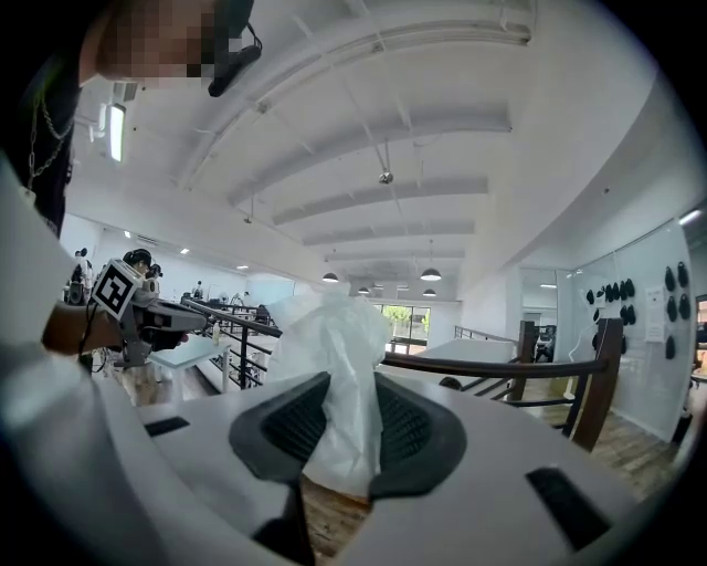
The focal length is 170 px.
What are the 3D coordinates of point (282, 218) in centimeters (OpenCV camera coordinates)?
(-206.5, -194.6, 440.6)

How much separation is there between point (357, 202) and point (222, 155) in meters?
2.84

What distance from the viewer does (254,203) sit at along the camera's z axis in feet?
12.16

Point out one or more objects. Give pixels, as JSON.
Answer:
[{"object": "tissue", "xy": [337, 354]}]

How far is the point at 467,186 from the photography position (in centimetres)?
258.4

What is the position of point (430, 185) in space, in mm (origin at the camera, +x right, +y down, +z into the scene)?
(1508, -1993, 2847)

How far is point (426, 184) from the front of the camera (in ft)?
9.30

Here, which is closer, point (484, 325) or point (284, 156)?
point (284, 156)

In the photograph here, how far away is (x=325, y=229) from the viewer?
16.595ft

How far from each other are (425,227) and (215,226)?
5.77 m

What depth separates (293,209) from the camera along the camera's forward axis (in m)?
4.09

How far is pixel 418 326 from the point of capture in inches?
263.84

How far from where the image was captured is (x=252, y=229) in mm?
4358

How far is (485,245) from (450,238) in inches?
56.70

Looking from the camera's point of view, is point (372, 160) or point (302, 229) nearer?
point (372, 160)

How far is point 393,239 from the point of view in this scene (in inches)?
196.49

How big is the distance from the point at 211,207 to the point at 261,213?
138.2 cm

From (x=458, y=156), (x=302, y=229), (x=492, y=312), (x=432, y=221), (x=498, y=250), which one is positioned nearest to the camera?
(x=458, y=156)
